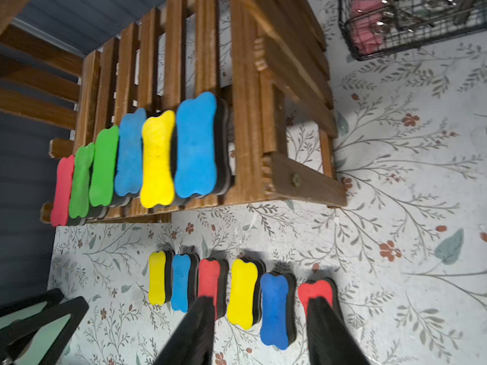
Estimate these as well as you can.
To grasp the blue eraser @ <277, 284>, the gripper must open about 3.5 cm.
The photo places the yellow eraser @ <161, 257> at a depth of 40.2 cm.
The distance between the lens and the red eraser @ <66, 166> is 28.3 cm.
From the viewpoint of this photo, the blue eraser @ <277, 284> is 29.1 cm away.
